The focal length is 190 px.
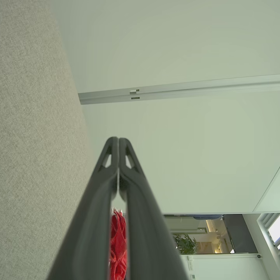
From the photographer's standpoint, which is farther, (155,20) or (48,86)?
(155,20)

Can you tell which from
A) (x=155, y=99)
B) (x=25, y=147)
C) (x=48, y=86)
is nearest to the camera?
(x=25, y=147)

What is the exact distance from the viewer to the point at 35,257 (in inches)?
7.69

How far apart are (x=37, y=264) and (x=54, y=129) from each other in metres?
0.16

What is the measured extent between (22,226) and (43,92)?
0.15m

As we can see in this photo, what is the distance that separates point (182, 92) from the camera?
2.457 ft

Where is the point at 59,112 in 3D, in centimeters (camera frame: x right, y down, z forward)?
(-11.3, -3.9, 25.5)

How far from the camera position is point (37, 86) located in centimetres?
20.0

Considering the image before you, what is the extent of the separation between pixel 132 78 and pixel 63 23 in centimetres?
29.7

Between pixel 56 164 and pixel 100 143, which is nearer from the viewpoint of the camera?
pixel 56 164

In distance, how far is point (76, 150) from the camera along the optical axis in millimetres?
315

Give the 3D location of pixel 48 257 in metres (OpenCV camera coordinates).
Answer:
(-0.112, 0.147, 0.221)

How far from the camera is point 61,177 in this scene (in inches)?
9.94

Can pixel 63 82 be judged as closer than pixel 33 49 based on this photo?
No

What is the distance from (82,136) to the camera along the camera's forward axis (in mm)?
349

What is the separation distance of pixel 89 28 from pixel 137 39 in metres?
0.16

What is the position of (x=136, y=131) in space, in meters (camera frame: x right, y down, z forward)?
(-0.016, -0.039, 0.868)

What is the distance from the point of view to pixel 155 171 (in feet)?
3.42

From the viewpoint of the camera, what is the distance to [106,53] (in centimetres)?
63.7

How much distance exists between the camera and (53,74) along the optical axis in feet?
0.78

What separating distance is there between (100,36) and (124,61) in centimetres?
11.4

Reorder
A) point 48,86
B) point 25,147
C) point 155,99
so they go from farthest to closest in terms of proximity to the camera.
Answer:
point 155,99
point 48,86
point 25,147

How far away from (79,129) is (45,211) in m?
0.16
